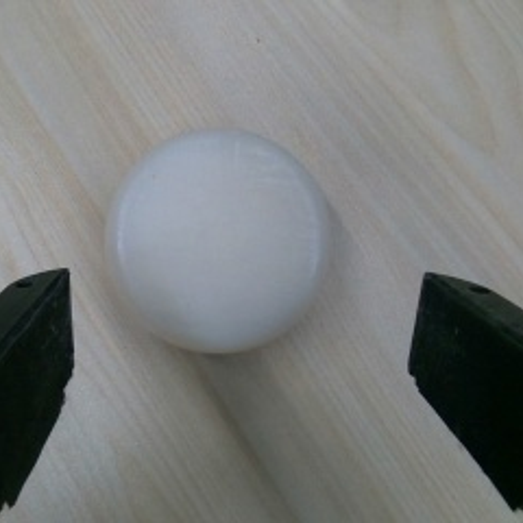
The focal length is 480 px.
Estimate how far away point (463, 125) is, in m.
0.171
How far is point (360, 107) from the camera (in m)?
0.171
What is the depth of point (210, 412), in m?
0.161
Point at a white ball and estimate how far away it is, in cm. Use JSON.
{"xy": [221, 227], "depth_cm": 13.1}
